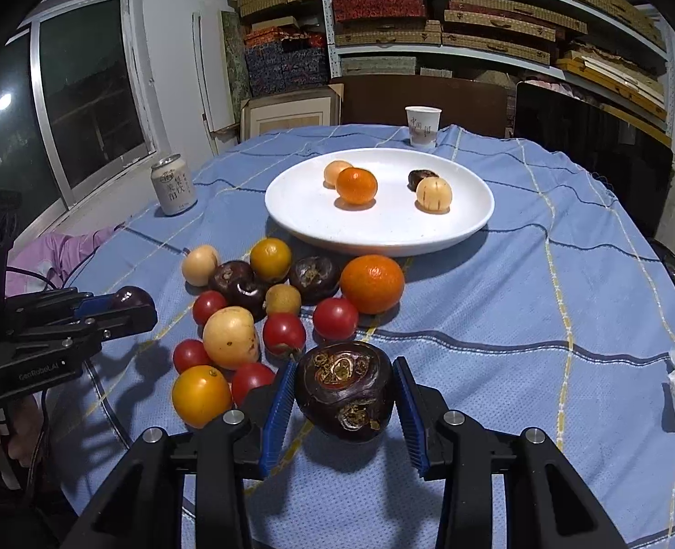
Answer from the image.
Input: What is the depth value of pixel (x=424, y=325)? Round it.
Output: Roughly 7 inches
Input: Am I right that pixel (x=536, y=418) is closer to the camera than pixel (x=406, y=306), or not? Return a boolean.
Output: True
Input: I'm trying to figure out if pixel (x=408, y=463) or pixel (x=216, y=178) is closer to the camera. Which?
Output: Pixel (x=408, y=463)
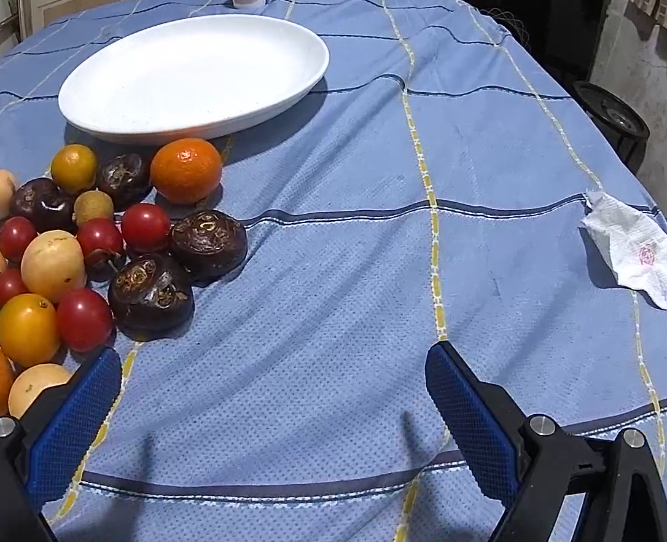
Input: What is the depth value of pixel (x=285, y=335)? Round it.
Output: Roughly 7 inches
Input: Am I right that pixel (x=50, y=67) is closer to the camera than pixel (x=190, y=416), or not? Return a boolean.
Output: False
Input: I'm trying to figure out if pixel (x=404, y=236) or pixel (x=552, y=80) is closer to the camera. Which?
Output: Pixel (x=404, y=236)
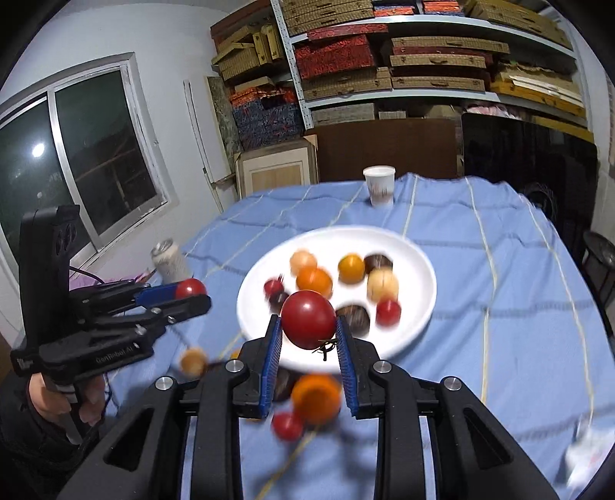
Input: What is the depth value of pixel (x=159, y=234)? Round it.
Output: Roughly 49 inches
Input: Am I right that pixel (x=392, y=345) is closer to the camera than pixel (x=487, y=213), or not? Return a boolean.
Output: True
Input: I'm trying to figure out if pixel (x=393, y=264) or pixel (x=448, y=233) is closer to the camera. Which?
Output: Pixel (x=393, y=264)
